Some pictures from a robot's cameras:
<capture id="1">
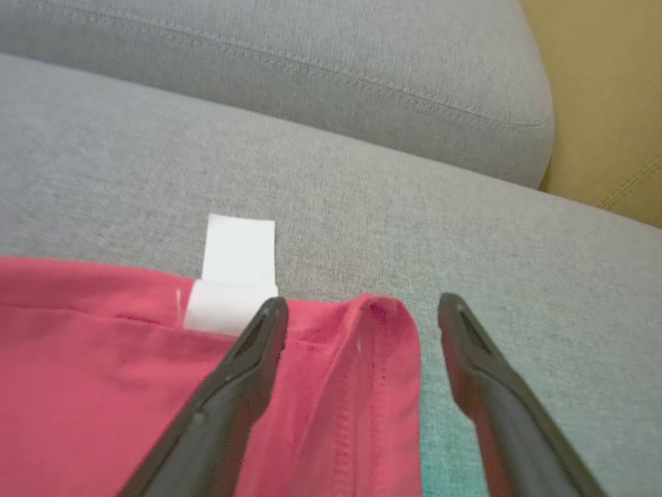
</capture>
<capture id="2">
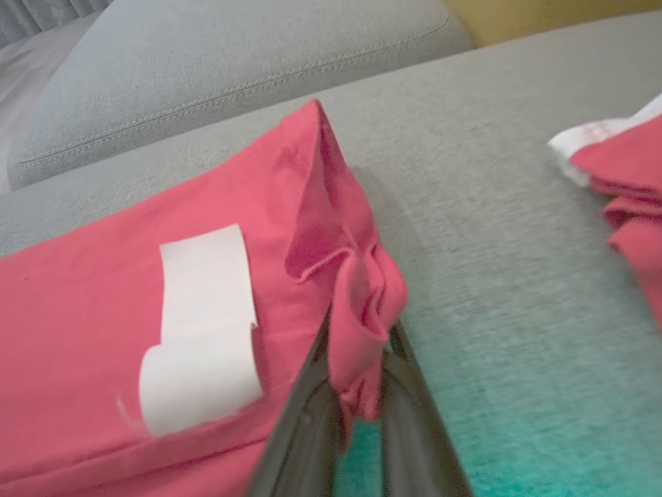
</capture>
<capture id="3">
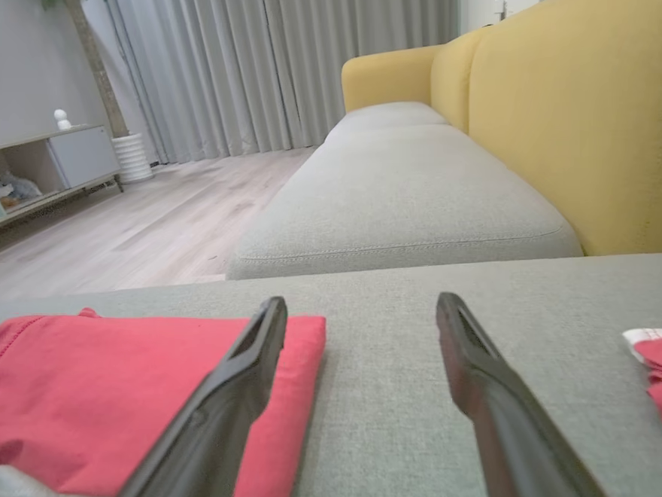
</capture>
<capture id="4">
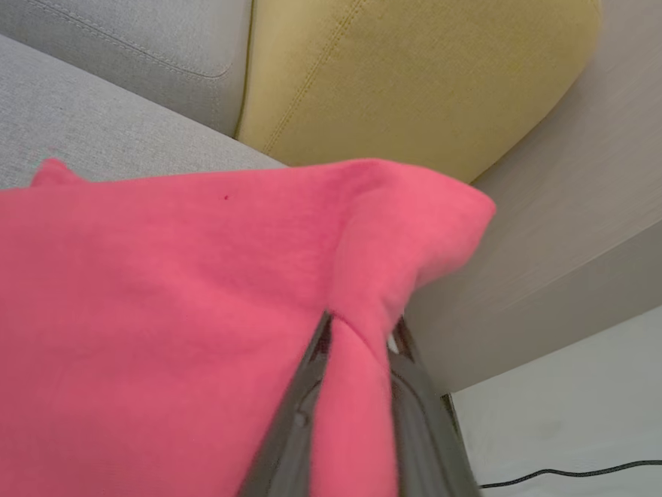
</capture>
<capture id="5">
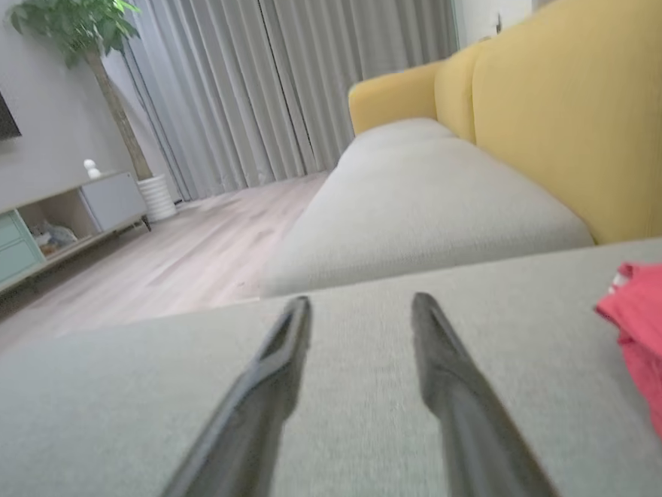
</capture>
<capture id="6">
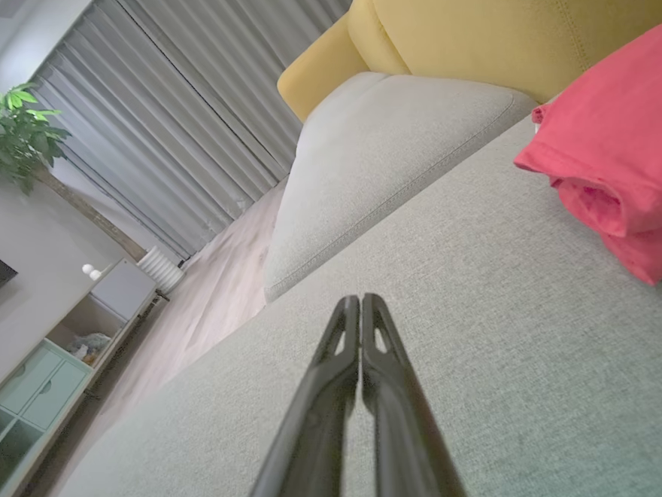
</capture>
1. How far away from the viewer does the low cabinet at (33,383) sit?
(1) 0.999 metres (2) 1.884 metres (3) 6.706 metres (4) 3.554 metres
2
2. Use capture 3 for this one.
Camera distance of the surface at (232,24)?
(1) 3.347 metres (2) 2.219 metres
1
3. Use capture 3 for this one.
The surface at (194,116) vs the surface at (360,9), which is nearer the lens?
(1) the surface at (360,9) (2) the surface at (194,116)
1
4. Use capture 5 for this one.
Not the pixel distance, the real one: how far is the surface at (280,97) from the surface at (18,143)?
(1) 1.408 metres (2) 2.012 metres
2
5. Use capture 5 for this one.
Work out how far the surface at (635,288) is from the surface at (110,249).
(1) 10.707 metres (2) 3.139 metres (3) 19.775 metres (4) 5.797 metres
2
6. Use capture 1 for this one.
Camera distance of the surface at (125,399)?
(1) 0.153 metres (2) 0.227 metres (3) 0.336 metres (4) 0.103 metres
4
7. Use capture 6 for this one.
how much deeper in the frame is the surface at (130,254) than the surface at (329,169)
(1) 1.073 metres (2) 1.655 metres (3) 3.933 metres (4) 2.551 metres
4
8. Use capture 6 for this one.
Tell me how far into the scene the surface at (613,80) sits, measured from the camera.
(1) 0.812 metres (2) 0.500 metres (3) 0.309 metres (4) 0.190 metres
4
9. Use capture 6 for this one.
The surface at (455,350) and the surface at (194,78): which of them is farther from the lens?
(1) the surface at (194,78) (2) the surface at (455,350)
1
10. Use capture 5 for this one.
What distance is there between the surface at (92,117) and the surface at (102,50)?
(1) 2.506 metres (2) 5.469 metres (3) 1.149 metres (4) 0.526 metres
4
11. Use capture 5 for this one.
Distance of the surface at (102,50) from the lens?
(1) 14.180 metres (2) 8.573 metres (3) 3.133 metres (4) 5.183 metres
3
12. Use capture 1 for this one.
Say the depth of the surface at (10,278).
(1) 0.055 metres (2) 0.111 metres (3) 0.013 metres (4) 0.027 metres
2
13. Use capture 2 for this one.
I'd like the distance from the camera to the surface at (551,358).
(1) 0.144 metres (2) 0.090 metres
2
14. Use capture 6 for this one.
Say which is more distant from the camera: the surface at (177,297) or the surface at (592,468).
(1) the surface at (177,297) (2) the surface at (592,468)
1
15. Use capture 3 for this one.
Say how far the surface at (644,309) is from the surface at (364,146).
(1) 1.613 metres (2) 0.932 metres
2
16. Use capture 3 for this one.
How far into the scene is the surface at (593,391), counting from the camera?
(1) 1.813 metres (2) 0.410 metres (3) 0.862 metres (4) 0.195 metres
4
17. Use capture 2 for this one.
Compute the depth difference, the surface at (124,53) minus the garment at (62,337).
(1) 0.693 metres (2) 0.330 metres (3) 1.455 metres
2
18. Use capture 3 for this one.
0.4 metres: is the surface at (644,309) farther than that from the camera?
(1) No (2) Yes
1
